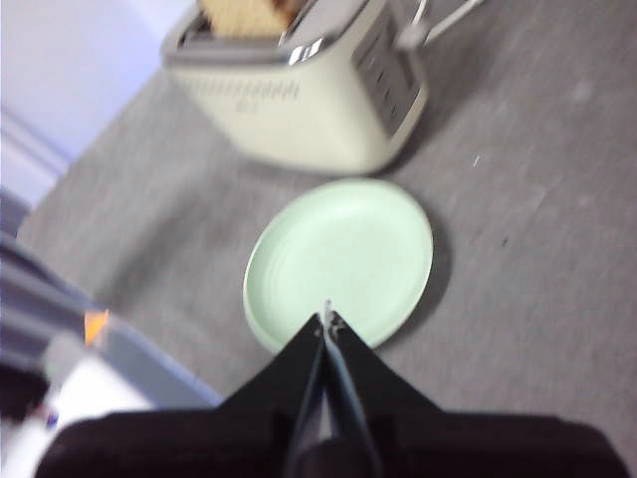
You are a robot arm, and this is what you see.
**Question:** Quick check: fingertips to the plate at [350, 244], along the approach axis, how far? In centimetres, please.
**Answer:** about 31.7 centimetres

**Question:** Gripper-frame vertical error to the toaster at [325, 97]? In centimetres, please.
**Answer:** 4.4 centimetres up

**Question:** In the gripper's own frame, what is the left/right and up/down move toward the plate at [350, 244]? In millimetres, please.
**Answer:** 26 millimetres right and 103 millimetres down

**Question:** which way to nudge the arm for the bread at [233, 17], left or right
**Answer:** left

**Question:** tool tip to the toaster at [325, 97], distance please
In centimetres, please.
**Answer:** about 31.2 centimetres

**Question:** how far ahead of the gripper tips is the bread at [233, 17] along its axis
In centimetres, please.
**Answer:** about 36.8 centimetres

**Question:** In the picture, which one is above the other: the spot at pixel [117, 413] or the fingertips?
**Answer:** the fingertips

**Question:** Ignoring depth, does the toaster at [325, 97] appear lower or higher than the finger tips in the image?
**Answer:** higher

